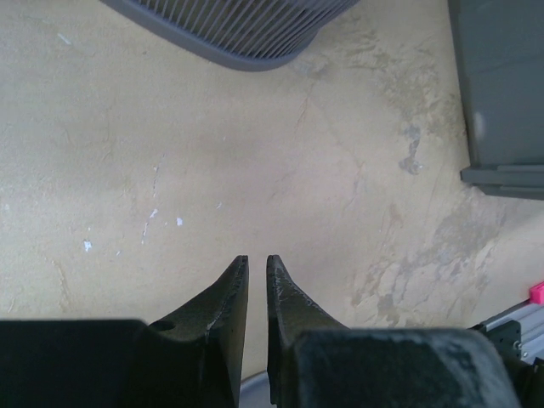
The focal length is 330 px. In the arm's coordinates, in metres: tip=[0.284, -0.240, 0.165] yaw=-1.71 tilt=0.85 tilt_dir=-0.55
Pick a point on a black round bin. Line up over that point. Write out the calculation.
Black round bin: at (240, 34)
Where the gripper would land: (190, 223)
Error right in the image ≈ 0.028 m
Error up in the image ≈ 0.145 m
Image right, in the arm's axes = (cos(yaw), sin(yaw)) = (cos(-1.71), sin(-1.71)) = (-0.139, -0.990)
Image up, in the arm's axes = (-sin(yaw), cos(yaw)) = (0.990, -0.139)
Move = error right × image right + error up × image up = 0.028 × (-0.139, -0.990) + 0.145 × (0.990, -0.139) = (0.140, -0.048) m
Goal = tip + move = (0.284, -0.240) + (0.140, -0.048) = (0.424, -0.288) m
Length of the move = √(0.140² + (-0.048)²) = 0.148 m
Lined up before moving (within 0.02 m)? 0.148 ≥ 0.02, so no
